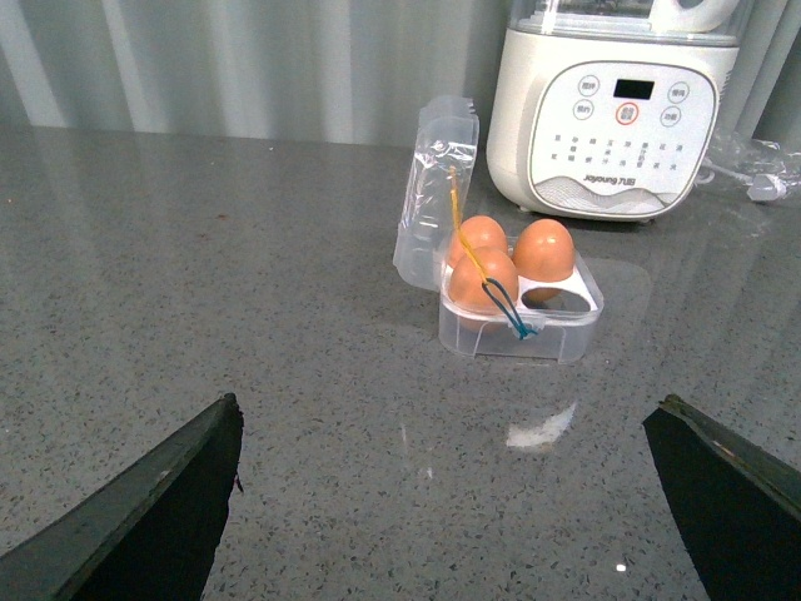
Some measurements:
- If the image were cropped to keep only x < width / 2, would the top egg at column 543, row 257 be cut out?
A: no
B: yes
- B
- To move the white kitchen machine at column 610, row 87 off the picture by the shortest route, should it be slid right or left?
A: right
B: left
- A
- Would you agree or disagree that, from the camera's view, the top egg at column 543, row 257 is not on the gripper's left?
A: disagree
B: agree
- B
